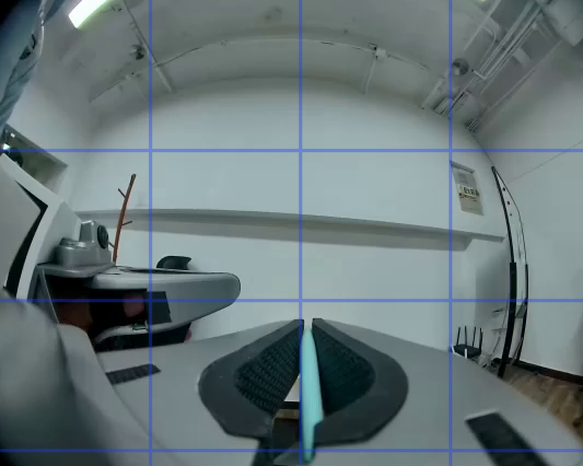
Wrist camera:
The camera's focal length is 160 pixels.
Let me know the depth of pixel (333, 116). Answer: Approx. 1268 mm
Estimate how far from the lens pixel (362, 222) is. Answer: Approx. 1136 mm
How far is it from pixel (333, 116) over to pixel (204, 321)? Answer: Approx. 1969 mm
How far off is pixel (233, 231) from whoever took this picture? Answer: Approx. 1217 mm
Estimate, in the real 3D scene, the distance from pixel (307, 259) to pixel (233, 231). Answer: Approx. 590 mm
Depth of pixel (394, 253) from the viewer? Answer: Approx. 1162 mm
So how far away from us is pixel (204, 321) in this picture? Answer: Approx. 1081 mm
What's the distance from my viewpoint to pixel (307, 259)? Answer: Approx. 1164 mm
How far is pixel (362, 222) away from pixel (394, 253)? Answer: Approx. 382 mm
